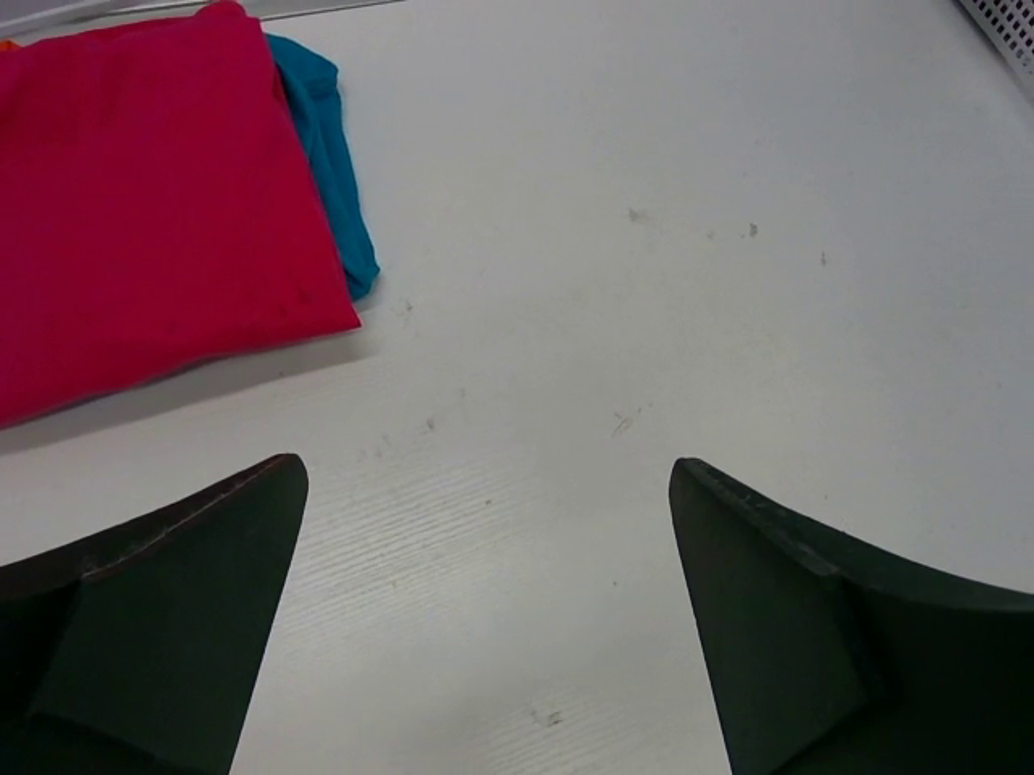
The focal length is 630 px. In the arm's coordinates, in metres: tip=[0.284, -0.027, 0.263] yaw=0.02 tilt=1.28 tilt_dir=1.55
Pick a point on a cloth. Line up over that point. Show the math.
Cloth: at (311, 76)
Spot straight below the gripper: (449, 586)
Error right in the picture ≈ -0.114 m
Error up in the picture ≈ 0.342 m
Picture right, in the arm's axes = (cos(yaw), sin(yaw)) = (cos(0.02), sin(0.02)) = (1.000, 0.020)
Picture up, in the arm's axes = (-sin(yaw), cos(yaw)) = (-0.020, 1.000)
Move = error right × picture right + error up × picture up = -0.114 × (1.000, 0.020) + 0.342 × (-0.020, 1.000) = (-0.121, 0.340) m
New position = tip + move = (0.284, -0.027) + (-0.121, 0.340) = (0.163, 0.313) m
Length of the move = √((-0.121)² + 0.340²) = 0.361 m
Lined up already (within 0.02 m)? 0.361 ≥ 0.02, so no
